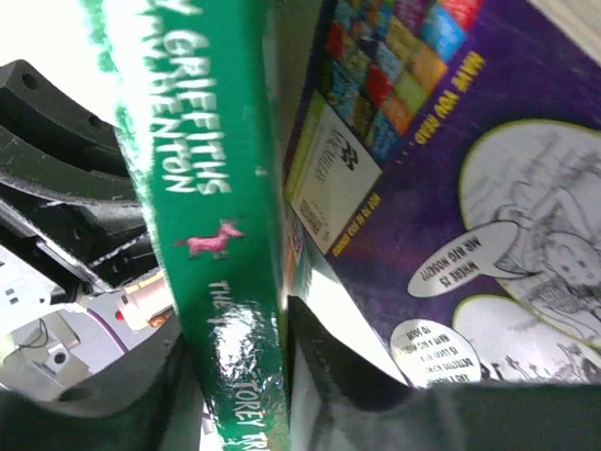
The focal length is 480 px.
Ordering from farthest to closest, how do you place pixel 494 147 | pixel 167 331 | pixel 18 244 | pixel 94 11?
1. pixel 18 244
2. pixel 167 331
3. pixel 494 147
4. pixel 94 11

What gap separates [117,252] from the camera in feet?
0.75

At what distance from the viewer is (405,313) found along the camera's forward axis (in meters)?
0.14

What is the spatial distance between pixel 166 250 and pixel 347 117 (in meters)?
0.06

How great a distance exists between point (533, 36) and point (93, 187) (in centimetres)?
17.5

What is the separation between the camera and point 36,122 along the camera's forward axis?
19.4 cm

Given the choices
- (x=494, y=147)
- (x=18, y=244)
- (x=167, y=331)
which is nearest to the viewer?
(x=494, y=147)

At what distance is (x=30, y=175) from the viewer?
6.91 inches

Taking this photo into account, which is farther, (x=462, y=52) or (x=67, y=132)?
(x=67, y=132)

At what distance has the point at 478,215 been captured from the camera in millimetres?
91

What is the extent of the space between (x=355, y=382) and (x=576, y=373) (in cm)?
4.4

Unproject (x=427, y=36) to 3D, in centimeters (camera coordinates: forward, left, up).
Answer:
(8.1, -2.0, 3.1)

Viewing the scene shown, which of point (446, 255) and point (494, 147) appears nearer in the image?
point (494, 147)

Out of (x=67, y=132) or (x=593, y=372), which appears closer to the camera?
(x=593, y=372)

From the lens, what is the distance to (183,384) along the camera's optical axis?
0.267 feet

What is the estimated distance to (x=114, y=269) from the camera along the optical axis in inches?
8.98

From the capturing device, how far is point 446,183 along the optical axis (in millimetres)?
95

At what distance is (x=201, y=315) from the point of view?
9.3cm

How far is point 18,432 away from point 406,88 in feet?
0.27

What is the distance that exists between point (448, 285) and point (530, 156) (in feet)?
0.15

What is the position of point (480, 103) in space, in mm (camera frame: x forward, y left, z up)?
(79, -28, 19)

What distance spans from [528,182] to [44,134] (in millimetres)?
193

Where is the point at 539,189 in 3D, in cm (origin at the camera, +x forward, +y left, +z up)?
(7.6, -3.6, 0.5)
